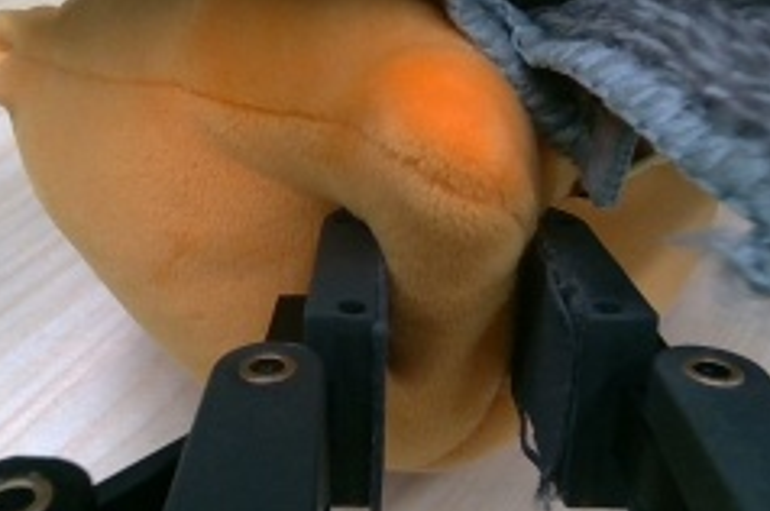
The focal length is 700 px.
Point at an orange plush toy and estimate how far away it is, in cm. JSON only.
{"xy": [247, 92], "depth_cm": 9.5}
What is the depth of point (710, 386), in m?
0.067
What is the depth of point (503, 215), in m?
0.083
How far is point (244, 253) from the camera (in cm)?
10.1
